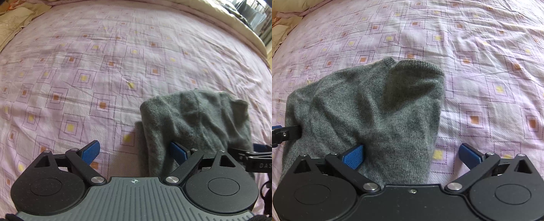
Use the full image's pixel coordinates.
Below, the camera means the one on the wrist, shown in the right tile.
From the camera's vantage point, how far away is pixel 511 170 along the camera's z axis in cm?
5.9

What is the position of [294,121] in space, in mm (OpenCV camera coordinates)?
(-158, 15, 152)

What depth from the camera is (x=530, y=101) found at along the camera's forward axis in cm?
13.5

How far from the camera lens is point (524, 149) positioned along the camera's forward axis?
11.8 cm

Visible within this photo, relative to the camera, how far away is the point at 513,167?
2.44 inches

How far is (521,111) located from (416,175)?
0.143 m

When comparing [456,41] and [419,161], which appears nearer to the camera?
[419,161]

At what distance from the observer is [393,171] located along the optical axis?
106 mm

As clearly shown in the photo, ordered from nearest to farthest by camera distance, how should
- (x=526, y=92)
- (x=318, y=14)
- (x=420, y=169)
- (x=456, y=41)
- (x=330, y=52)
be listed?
(x=420, y=169) → (x=526, y=92) → (x=456, y=41) → (x=330, y=52) → (x=318, y=14)

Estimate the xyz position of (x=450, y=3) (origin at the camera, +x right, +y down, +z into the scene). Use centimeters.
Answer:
(9.1, -23.9, 24.0)

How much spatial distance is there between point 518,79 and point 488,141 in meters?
0.104

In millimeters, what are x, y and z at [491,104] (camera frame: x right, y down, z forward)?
(97, -8, 148)

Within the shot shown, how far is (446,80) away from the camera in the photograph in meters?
0.171

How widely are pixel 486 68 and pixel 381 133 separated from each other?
0.515 feet

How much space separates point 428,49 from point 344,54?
15.3 cm

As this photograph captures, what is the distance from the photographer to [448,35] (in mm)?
202

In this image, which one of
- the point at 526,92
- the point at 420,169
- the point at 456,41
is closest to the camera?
the point at 420,169

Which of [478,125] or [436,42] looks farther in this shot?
[436,42]

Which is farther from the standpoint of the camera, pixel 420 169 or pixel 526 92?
pixel 526 92

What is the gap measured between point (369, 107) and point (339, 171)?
0.269 ft

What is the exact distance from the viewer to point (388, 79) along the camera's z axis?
0.501ft

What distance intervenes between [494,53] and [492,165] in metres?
0.175

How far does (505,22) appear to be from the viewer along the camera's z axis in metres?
0.195
